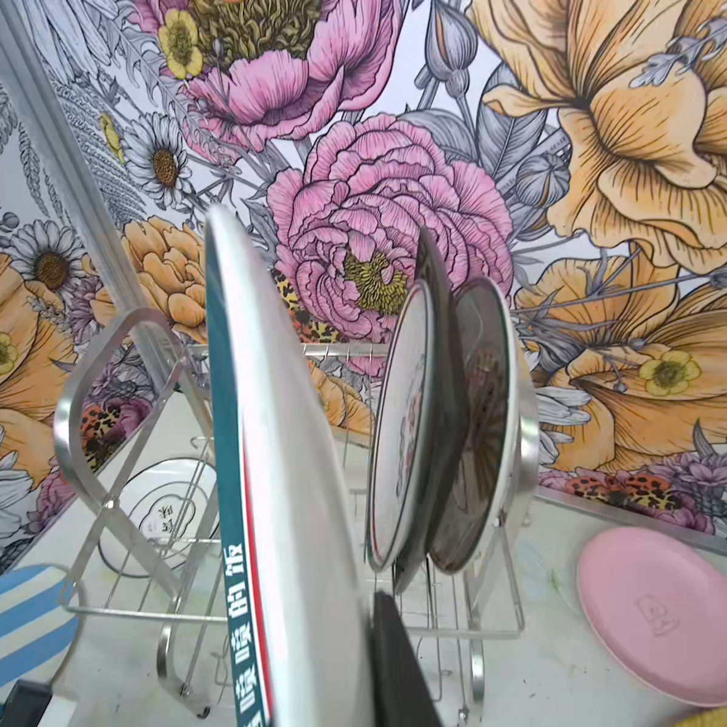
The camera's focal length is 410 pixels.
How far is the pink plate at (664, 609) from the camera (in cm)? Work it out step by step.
Physical size ≈ 18.0 cm
Edge pixels: (625, 667), (711, 566)
Size in pixels = √((711 − 625)² + (667 − 566)²) = 133 px
Distance = focal length × physical size ÷ size in pixels = 410 × 18.0 ÷ 133 = 55.5 cm
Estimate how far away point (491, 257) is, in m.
0.485
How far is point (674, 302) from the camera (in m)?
0.439
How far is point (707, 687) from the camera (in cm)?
47.1
